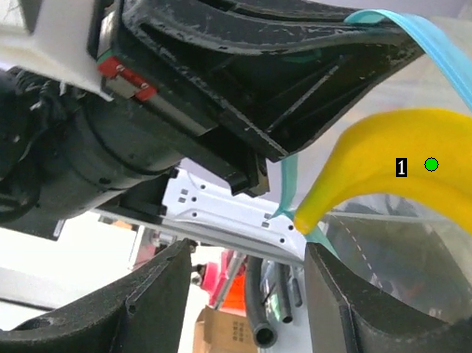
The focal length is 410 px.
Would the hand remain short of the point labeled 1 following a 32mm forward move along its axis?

Yes.

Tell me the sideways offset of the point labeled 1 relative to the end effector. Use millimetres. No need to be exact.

Right 82mm.

